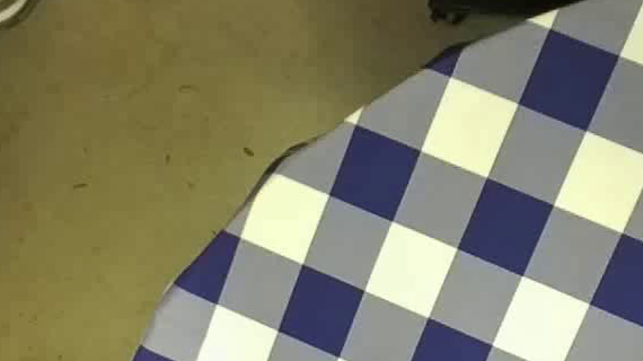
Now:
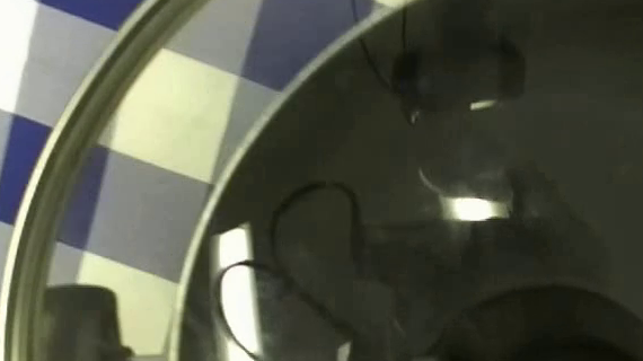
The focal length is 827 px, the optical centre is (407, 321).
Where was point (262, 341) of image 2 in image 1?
out of view
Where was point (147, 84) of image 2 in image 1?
out of view
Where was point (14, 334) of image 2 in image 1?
out of view
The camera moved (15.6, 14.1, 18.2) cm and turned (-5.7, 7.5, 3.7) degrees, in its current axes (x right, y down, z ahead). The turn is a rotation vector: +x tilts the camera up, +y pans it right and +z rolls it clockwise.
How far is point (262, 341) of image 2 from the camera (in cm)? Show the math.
Same point in image 1: out of view, so can't triangulate
Depth ≈ 21.7 cm
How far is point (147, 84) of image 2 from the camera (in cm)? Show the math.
Same point in image 1: out of view, so can't triangulate
Depth ≈ 32.1 cm
